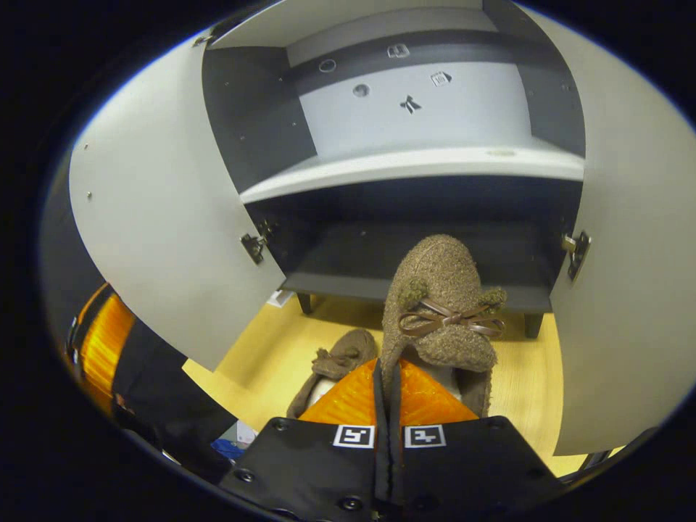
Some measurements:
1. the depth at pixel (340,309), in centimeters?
Estimated at 47.8 cm.
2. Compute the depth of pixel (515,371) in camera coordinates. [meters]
Looks like 0.243 m.
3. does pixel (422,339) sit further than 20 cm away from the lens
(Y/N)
N.
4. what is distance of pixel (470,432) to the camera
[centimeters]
The camera is 5.0 cm from pixel (470,432).
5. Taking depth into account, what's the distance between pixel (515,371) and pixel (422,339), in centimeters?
It's about 27.9 cm.
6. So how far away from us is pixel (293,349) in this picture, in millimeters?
Its depth is about 422 mm.
